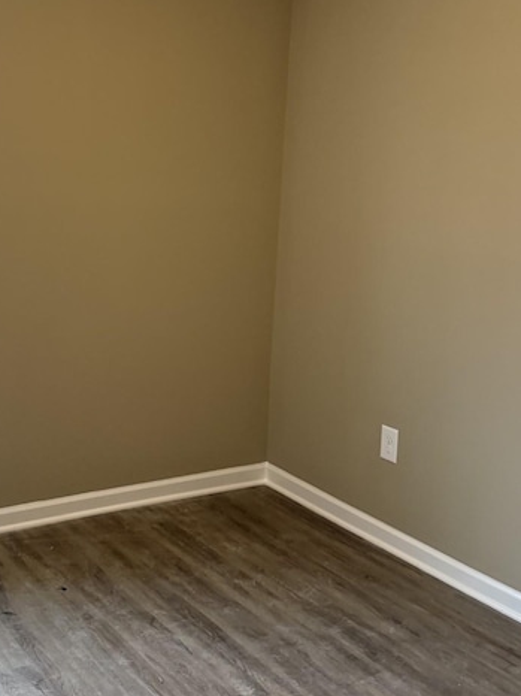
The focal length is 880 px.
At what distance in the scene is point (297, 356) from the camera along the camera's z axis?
3.84 meters

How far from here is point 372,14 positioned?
10.9 ft

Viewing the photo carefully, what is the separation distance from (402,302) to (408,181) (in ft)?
1.46

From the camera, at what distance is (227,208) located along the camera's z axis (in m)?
3.69

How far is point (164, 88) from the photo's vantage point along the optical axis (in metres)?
3.39

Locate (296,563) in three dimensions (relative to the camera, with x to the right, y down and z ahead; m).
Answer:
(0.12, 0.77, 3.28)

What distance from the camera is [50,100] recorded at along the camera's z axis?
10.2ft

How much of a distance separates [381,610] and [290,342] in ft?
4.14

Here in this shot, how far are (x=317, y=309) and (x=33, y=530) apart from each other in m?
1.43

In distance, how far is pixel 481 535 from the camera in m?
3.12

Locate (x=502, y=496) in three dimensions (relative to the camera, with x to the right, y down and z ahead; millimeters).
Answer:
(784, 478, 3036)

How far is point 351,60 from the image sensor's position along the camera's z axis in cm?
344

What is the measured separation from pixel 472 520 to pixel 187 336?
1310 millimetres

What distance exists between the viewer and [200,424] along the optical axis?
380 centimetres

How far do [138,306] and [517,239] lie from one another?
1.46 metres

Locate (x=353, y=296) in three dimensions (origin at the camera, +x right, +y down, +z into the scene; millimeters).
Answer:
(363, -209, 3539)

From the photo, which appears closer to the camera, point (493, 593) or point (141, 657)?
point (141, 657)

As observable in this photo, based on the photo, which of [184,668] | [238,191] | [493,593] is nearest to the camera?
[184,668]

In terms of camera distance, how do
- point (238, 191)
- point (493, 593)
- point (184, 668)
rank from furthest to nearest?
point (238, 191)
point (493, 593)
point (184, 668)

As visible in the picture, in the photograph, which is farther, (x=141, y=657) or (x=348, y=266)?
(x=348, y=266)

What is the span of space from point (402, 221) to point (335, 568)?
127cm

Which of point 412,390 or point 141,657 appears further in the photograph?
point 412,390

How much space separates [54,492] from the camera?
344cm
